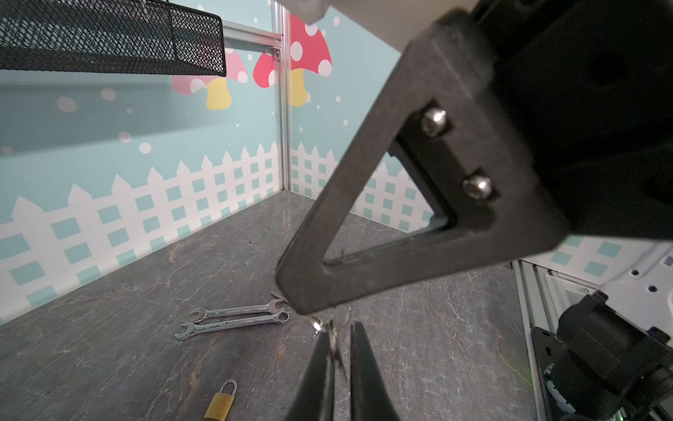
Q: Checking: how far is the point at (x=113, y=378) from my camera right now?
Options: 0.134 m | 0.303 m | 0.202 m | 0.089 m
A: 0.303 m
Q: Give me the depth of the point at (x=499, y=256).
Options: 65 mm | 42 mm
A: 65 mm
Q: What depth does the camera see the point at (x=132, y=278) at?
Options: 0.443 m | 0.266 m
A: 0.443 m
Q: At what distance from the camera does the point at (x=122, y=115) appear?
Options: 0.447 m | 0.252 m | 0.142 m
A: 0.447 m
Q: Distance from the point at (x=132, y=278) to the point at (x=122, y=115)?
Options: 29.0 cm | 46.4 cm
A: 29.0 cm
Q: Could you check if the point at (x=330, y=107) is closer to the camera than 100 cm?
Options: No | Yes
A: Yes
